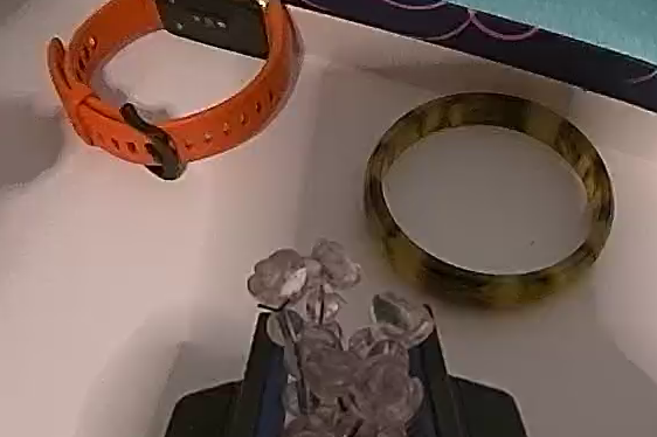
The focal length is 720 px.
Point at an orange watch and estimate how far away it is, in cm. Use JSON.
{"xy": [201, 6], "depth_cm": 20.7}
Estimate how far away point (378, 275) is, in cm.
16.4
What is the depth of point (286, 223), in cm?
17.5
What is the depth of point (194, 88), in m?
0.21
